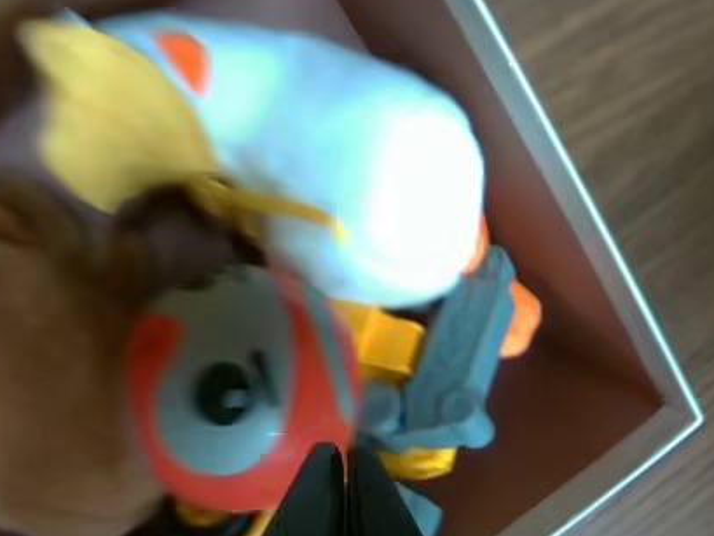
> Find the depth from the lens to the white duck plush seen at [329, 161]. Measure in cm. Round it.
About 15 cm
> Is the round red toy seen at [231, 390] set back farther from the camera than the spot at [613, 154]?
Nope
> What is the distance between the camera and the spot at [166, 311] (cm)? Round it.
About 12 cm
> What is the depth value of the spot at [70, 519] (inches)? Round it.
About 6 in
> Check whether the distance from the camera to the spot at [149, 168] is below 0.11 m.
Nope
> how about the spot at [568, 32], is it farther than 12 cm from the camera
Yep
